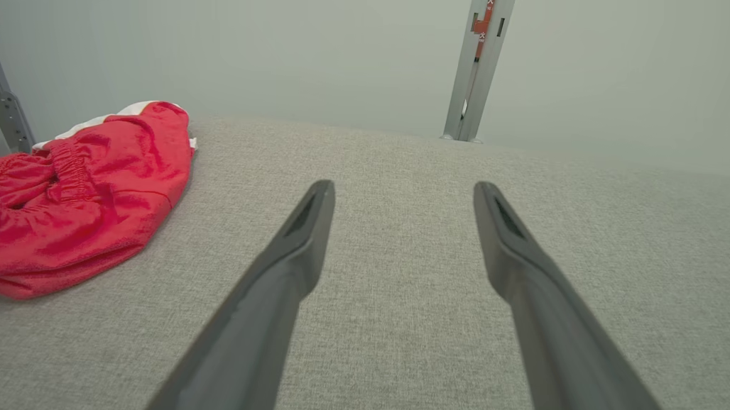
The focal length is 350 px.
Would the spot at (121, 189) be more than 40 centimetres from the camera in this shot? Answer in JSON. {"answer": false}
How much distance separates the camera from the spot at (494, 15) (centimeters)? Answer in JSON. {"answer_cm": 62}
In this picture, how far from the camera is the spot at (369, 11) (centimeters)? Answer in JSON. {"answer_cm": 63}
How far back from the lens is the spot at (617, 230) (centimeters)? Answer in JSON. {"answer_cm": 31}
Distance between the spot at (199, 10) and the spot at (616, 47) please
[centimeters] Answer in JSON. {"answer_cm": 83}
What's the 3D distance the spot at (121, 189) to the spot at (494, 15) (centimeters)? Answer in JSON. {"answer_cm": 66}
Would the spot at (11, 280) be farther from the viewpoint than the spot at (616, 47)? Answer in JSON. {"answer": false}
